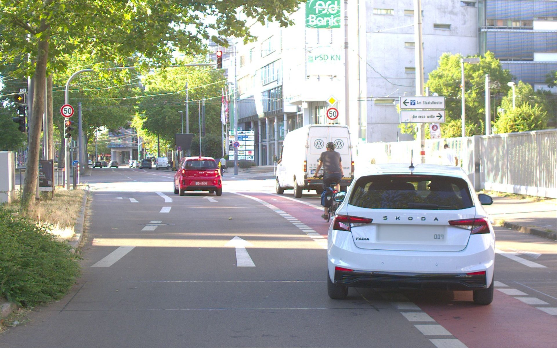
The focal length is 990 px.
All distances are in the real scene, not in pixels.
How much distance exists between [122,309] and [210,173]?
27593 millimetres

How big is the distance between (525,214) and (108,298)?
50.9 feet

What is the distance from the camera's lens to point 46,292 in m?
9.52

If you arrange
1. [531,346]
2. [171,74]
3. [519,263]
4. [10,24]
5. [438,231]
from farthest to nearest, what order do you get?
[171,74] > [10,24] > [519,263] > [438,231] > [531,346]

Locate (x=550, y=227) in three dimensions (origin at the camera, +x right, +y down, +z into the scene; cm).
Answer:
(556, 115, 2019)

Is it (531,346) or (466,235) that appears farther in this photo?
(466,235)

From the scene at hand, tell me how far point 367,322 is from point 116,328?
90.4 inches

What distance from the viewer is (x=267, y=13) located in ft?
70.0

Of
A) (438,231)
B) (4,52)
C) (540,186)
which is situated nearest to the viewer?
(438,231)

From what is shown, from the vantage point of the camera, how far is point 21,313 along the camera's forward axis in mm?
9233

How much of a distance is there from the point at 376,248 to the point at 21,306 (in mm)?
3413

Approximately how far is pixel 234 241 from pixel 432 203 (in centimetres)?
820

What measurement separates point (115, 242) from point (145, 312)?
24.4 feet

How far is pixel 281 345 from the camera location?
7988mm

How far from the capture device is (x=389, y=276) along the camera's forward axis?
944cm

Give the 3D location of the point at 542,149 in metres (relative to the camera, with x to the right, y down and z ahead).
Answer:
(7.80, -0.60, 29.21)

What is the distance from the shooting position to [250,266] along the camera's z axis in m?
13.4

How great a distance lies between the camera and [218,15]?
23.2 metres

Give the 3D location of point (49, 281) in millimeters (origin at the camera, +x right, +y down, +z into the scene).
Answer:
(-2229, 1081, 9739)

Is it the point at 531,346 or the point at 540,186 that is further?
the point at 540,186

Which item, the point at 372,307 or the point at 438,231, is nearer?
the point at 438,231

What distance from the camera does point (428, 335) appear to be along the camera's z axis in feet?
28.3

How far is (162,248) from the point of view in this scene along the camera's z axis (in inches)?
627
